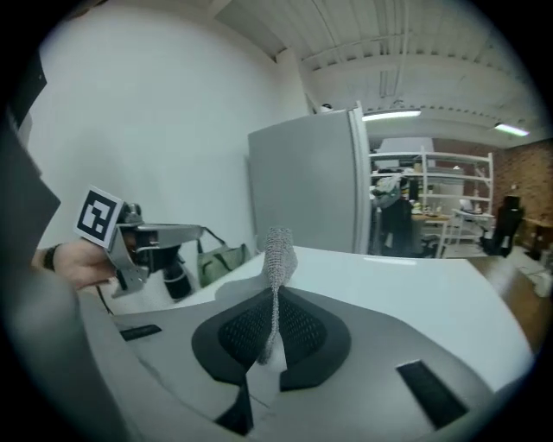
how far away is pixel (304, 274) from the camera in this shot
Roughly 210mm from the viewpoint.
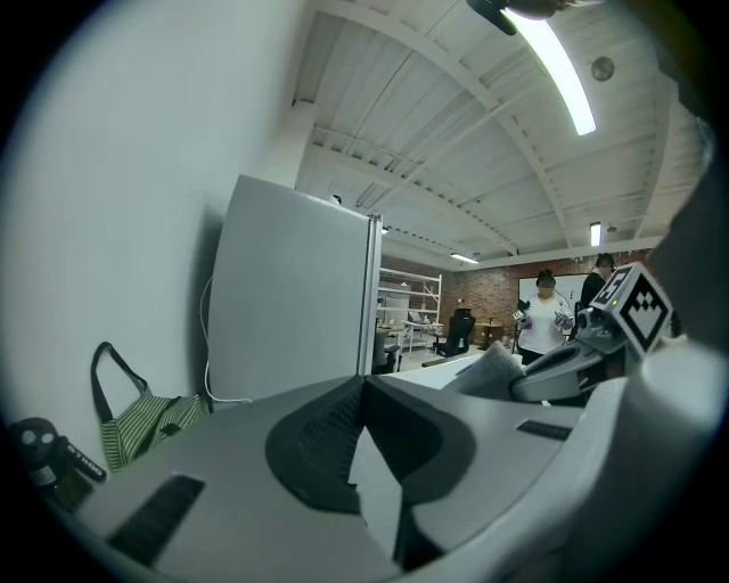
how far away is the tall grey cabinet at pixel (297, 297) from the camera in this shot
Roughly 512mm from the viewpoint.
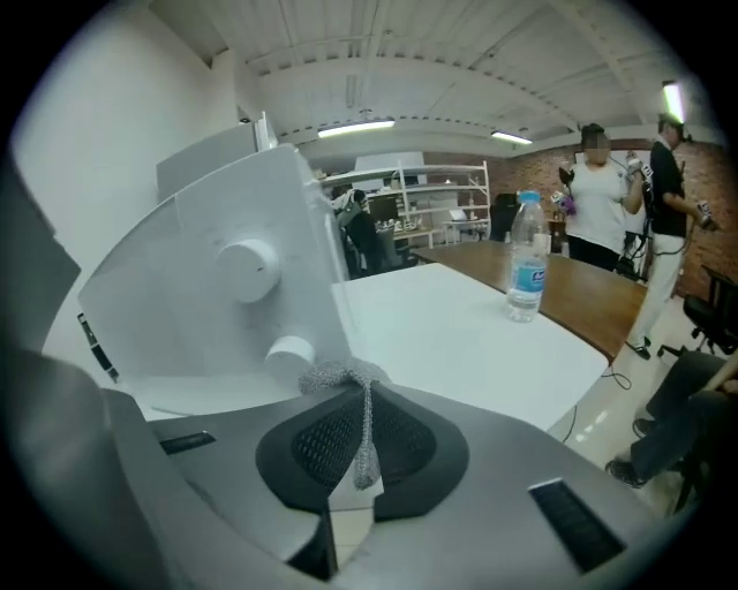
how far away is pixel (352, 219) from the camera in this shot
Roughly 1476mm from the viewpoint.
